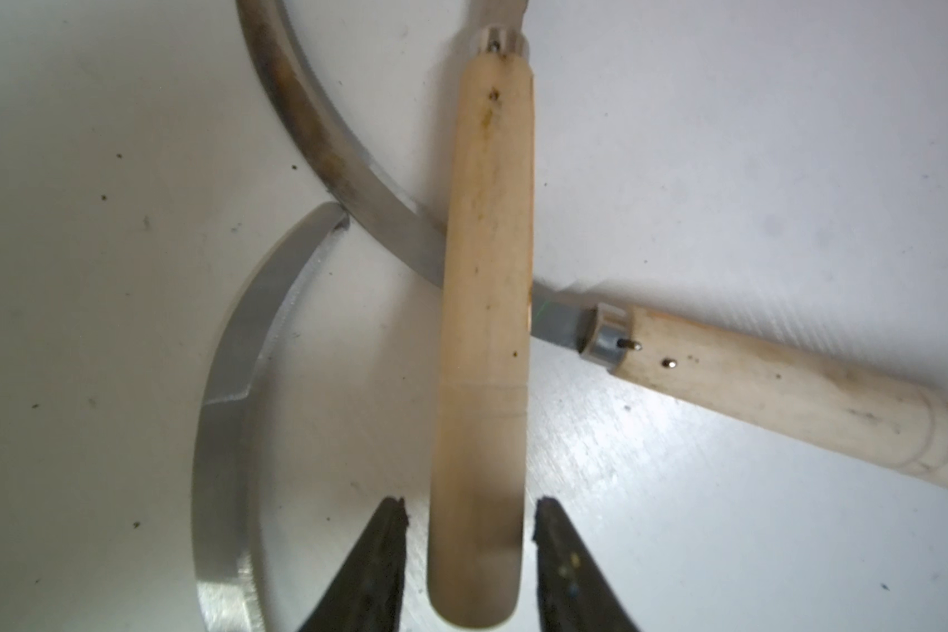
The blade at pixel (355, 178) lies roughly 9.4cm from the fingertips.
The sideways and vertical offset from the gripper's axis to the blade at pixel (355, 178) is 3.5cm left and 6.9cm up.
